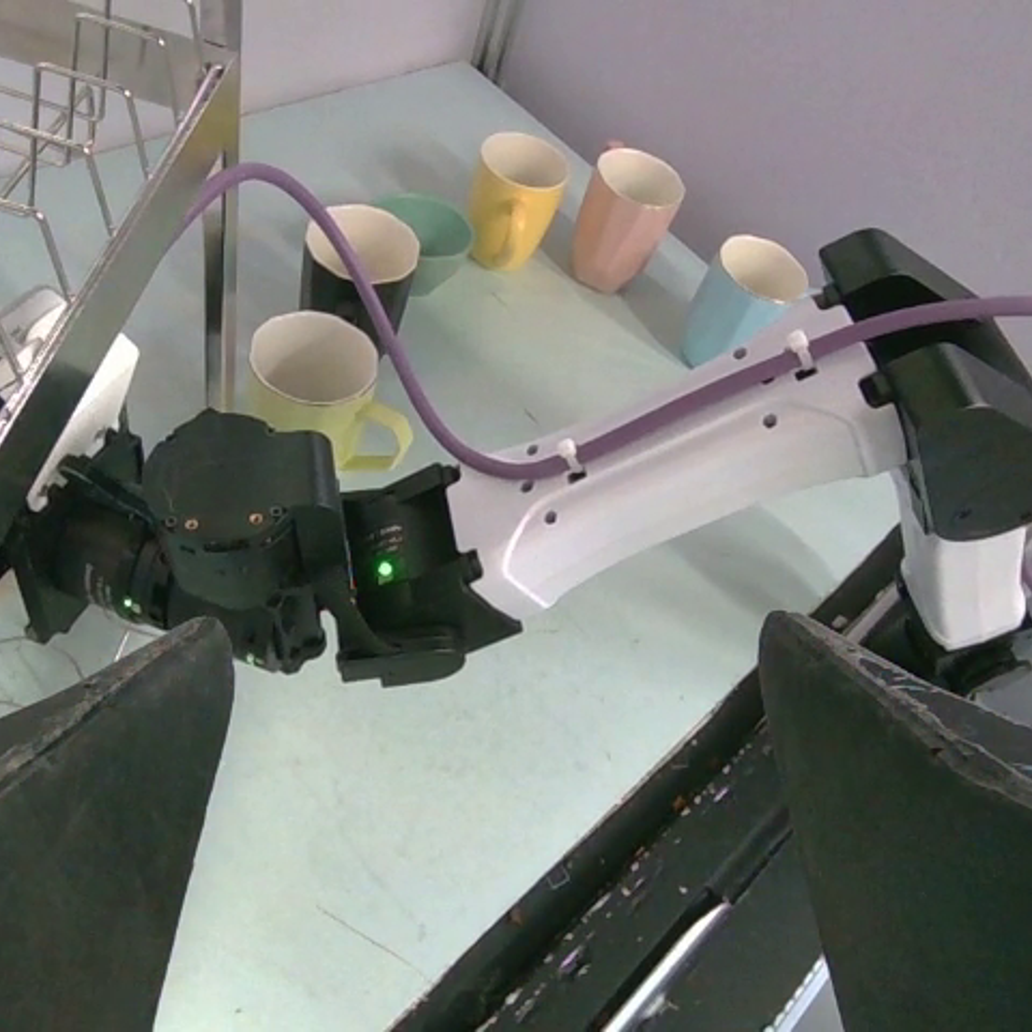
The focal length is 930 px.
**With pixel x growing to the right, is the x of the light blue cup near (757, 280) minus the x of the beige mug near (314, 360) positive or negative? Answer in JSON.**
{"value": "positive"}

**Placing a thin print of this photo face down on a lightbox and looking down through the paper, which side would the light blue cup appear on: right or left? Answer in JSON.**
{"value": "left"}

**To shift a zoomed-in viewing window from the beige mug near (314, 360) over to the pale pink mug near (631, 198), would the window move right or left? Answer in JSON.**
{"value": "right"}

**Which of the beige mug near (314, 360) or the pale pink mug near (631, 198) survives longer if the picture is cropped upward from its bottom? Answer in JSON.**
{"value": "the pale pink mug"}

